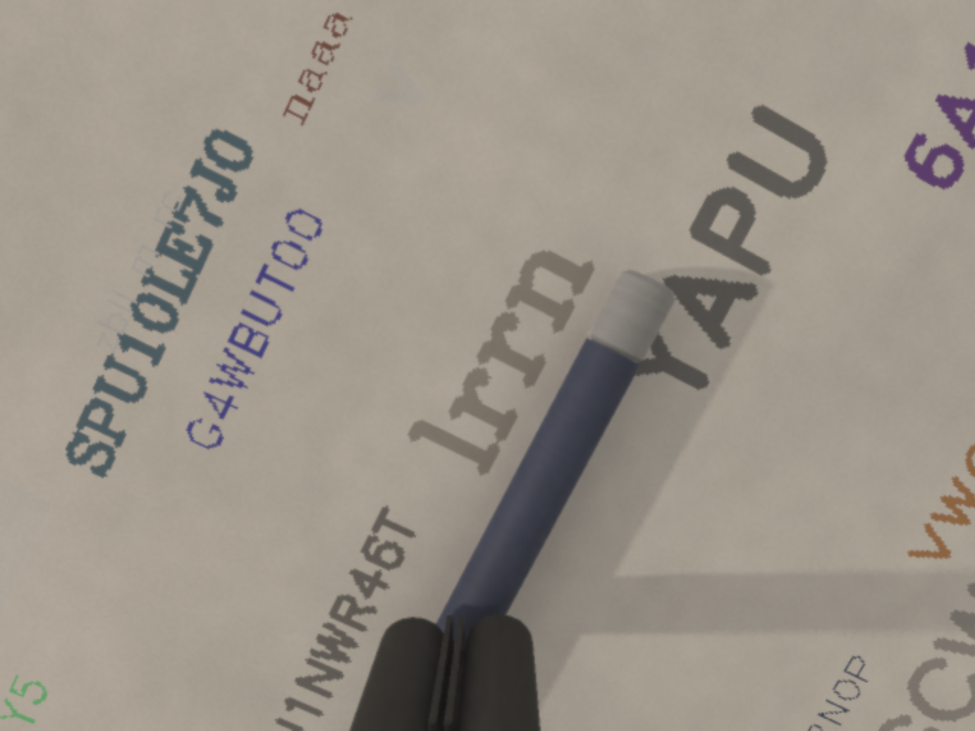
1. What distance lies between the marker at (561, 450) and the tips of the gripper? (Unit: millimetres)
40 millimeters away.
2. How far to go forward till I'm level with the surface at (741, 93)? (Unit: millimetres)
Looks like 15 millimeters.
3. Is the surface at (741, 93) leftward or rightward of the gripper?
Right!
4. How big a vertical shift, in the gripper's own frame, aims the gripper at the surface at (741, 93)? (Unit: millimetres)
Move 100 millimeters up.
